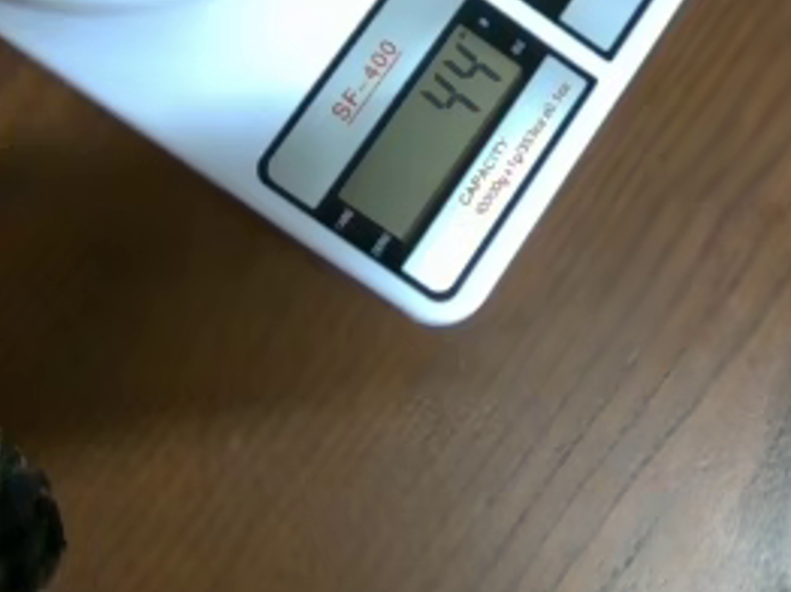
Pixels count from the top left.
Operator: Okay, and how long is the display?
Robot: roughly 5.2 centimetres
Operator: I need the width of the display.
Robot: roughly 1.9 centimetres
